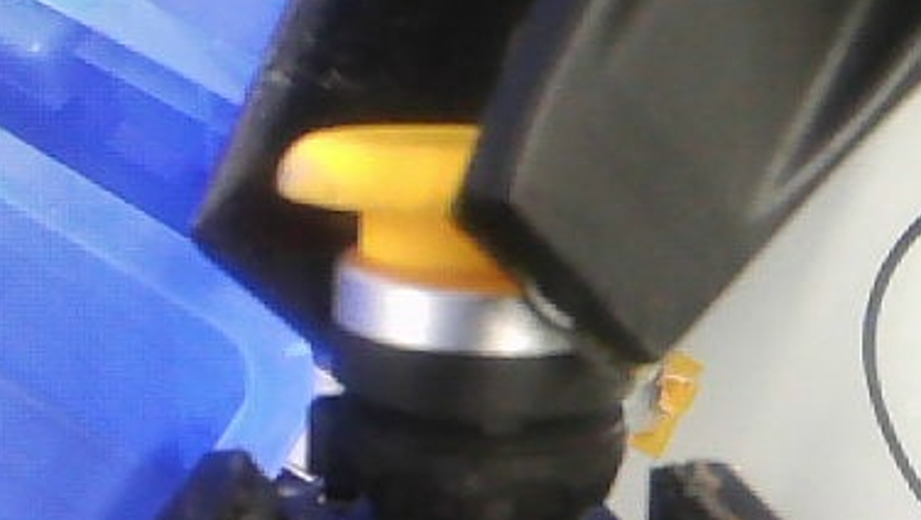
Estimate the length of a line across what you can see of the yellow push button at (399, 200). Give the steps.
Real size ≈ 1.3 cm
Edges: (399, 126), (399, 278)
Apparent size = 278 - 126 = 152 px
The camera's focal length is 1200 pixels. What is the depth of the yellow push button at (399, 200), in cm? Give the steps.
Distance = focal length · real size / apparent size = 1200 · 1.3 / 152 = 10.3 cm
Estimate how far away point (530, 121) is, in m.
0.08
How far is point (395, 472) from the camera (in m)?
0.10
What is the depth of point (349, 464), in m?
0.11
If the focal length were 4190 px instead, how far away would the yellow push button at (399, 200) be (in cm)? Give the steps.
Distance = focal length · real size / apparent size = 4190 · 1.3 / 152 = 35.8 cm
